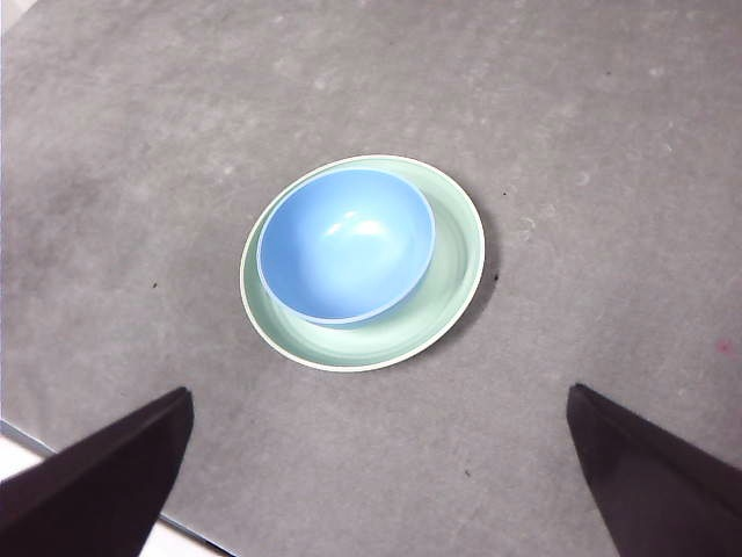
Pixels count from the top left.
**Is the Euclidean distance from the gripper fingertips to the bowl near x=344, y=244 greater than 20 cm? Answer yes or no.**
yes

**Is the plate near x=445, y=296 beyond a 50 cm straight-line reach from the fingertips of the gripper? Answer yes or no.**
no

